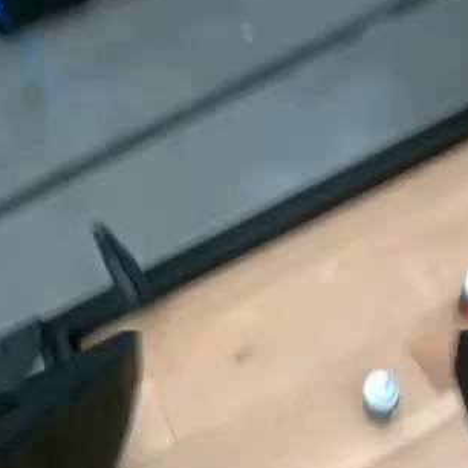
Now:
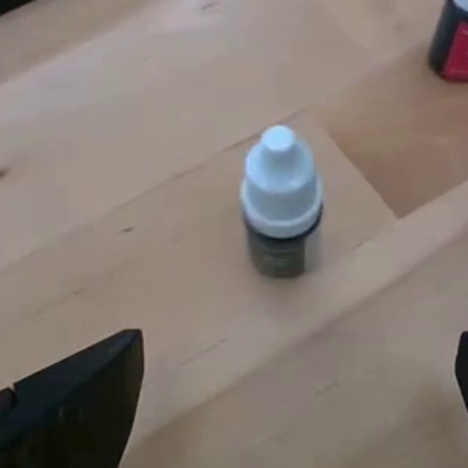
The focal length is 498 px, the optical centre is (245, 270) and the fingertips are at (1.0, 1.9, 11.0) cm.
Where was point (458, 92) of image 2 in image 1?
out of view
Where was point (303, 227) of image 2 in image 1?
[391, 406]
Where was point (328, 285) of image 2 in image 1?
[402, 429]
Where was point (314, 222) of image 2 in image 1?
[396, 403]
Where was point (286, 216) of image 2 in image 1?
[385, 402]
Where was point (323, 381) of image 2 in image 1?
out of view
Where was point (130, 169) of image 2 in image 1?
[304, 358]
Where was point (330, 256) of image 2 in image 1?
[403, 415]
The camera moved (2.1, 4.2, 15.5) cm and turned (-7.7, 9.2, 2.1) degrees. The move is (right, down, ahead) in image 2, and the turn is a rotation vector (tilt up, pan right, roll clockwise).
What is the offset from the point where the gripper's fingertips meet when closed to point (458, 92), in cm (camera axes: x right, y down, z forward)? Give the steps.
Match in image 1: out of view, so can't triangulate
Estimated depth ≈ 14.6 cm
Right of the camera = (x - centre x) × depth / focal length = (458 - 245) × 14.6 / 498 = 6.2 cm
Down from the camera = (y - centre y) × depth / focal length = (92 - 270) × 14.6 / 498 = -5.2 cm
Offset = (right, down, depth) - fingertips = (6.2, -5.2, 14.6) - (1.0, 1.9, 11.0) = (5.2, -7.1, 3.6) cm
Between the fingers? no
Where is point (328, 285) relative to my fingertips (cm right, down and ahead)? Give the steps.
Match in image 1: (402, 429)
Lens distortion: too large to triangulate
Estimated depth ≈ 12.5 cm
Right of the camera = (x - centre x) × depth / focal length = (328 - 245) × 12.5 / 498 = 2.1 cm
Down from the camera = (y - centre y) × depth / focal length = (285 - 270) × 12.5 / 498 = 0.4 cm
Offset = (right, down, depth) - fingertips = (2.1, 0.4, 12.5) - (1.0, 1.9, 11.0) = (1.1, -1.5, 1.5) cm
Between the fingers? no
